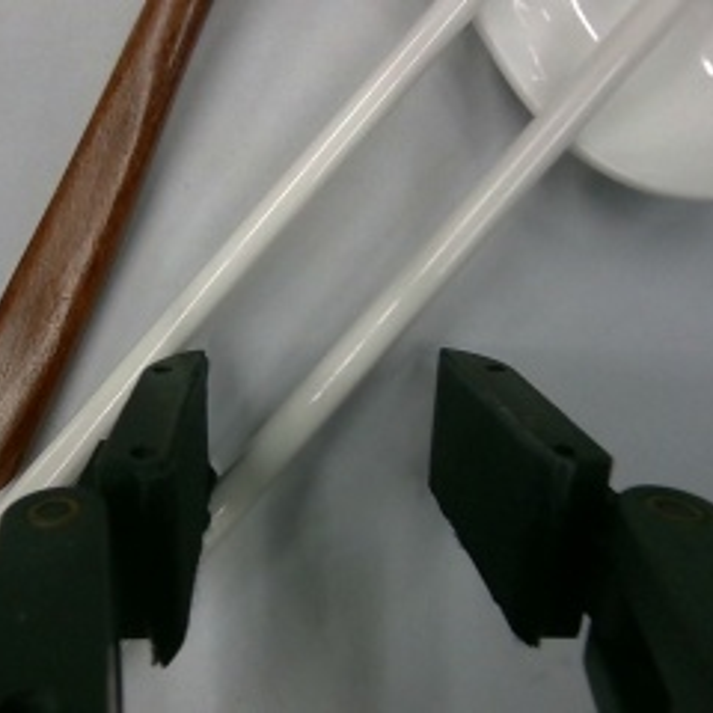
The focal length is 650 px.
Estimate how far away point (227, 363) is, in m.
0.112
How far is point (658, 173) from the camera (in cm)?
8.8
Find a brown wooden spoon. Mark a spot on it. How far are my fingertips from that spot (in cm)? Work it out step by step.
Where the fingertips would meet: pixel (324, 399), depth ≈ 11.4 cm
Brown wooden spoon: pixel (13, 369), depth ≈ 11.1 cm
Forward = object depth - fingertip depth = 11.1 - 11.4 = -0.3 cm
Right of the fingertips ≈ -5.4 cm
Down from the fingertips ≈ -0.5 cm
Total distance = sqrt(forward^2 + right^2 + down^2) = sqrt((-0.3)^2 + (-5.4)^2 + (-0.5)^2) = 5.4 cm
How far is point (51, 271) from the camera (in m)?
0.110
